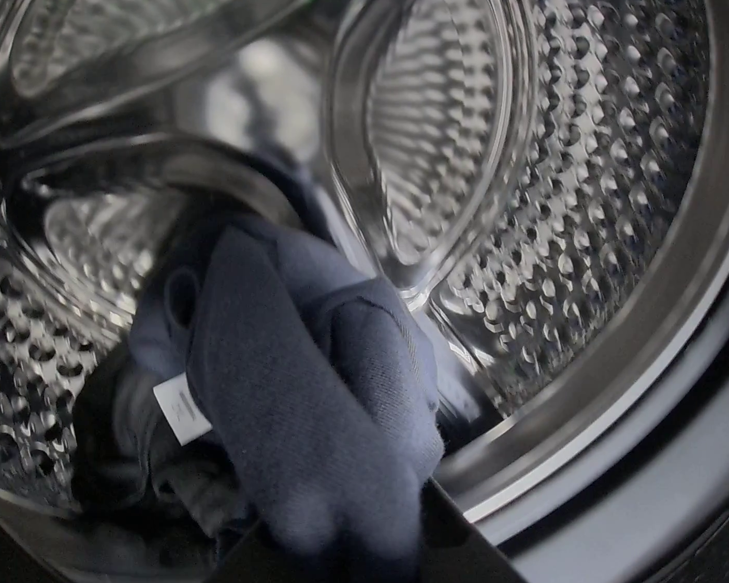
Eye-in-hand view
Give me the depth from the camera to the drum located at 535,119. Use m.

0.213 m

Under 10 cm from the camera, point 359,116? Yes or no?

no

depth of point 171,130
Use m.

0.136 m

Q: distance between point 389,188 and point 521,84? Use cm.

17.6 cm

